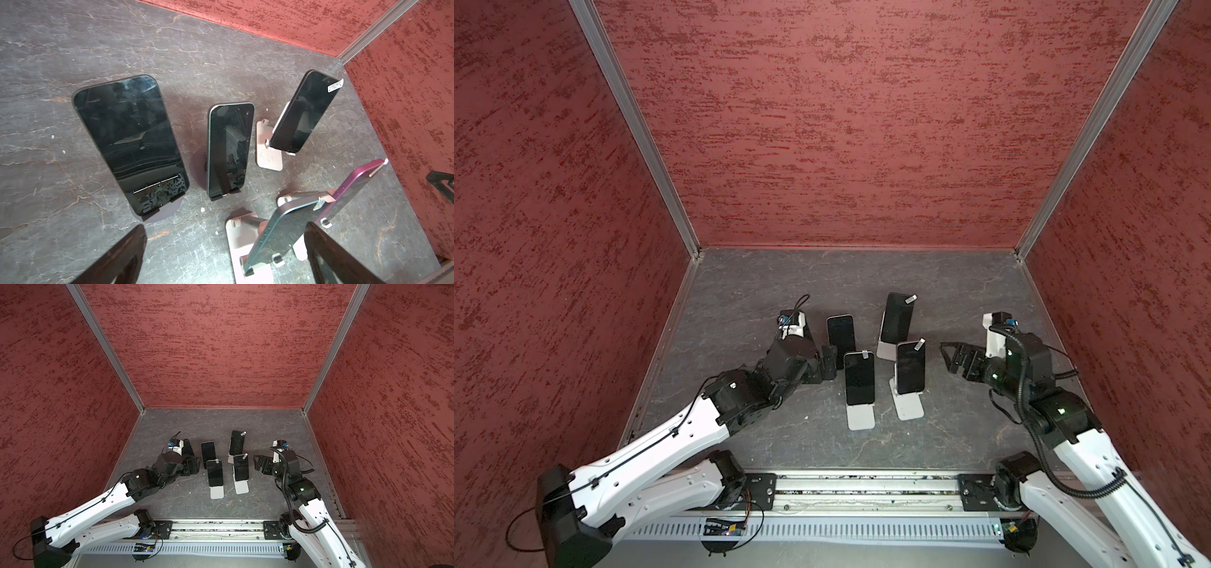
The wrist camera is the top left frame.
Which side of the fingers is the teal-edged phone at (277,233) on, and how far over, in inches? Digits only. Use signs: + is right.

2.2

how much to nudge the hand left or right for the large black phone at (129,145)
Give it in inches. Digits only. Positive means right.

-3.9

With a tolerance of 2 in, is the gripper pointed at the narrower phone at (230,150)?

yes

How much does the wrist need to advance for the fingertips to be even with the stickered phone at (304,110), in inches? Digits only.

8.6

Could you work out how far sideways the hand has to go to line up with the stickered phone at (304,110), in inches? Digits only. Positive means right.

5.6

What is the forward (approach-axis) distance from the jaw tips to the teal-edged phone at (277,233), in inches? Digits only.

1.8

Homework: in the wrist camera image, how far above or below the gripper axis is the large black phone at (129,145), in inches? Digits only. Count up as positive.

0.4

